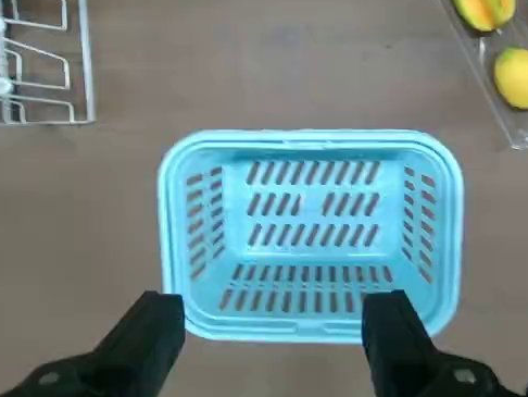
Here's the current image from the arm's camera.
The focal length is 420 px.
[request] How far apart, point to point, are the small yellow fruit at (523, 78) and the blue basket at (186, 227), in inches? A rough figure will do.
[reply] 18 inches
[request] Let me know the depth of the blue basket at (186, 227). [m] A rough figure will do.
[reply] 0.48 metres
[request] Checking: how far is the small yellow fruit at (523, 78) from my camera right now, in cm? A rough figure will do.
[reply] 53 centimetres
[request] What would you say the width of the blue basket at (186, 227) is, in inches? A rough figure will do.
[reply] 13 inches
